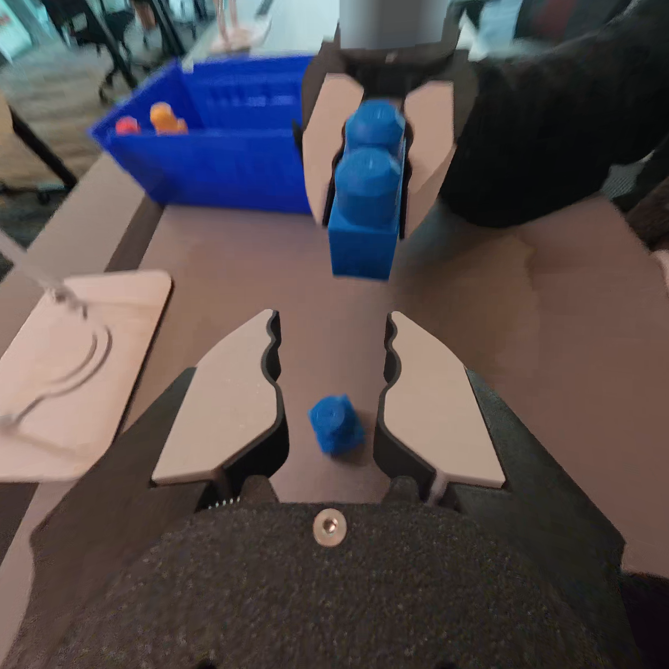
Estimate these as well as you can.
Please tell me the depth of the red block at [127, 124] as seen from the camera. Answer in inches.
13.4 inches from the camera.
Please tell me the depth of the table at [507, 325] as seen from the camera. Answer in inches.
10.0 inches from the camera.
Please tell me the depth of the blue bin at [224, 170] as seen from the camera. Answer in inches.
13.0 inches from the camera.
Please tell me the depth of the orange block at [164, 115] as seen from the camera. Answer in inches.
13.6 inches from the camera.
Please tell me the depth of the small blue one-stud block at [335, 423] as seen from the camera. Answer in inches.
6.9 inches from the camera.
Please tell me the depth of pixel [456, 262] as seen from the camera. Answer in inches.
11.7 inches from the camera.
